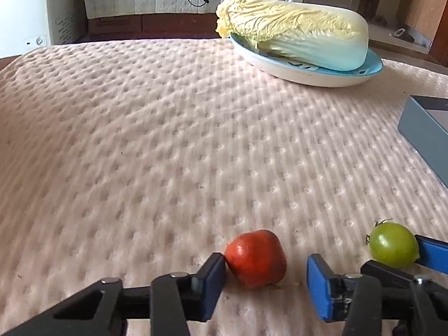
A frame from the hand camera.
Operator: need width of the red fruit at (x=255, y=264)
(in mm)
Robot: 29 millimeters
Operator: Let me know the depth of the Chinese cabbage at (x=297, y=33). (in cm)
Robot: 34.5 centimeters
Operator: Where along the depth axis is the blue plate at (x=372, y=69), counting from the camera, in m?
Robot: 0.368 meters
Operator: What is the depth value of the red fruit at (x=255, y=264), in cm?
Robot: 15.1 centimeters
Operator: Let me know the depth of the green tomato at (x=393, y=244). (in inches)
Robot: 6.8 inches
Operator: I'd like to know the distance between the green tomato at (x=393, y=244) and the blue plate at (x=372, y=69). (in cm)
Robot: 27.7 centimeters
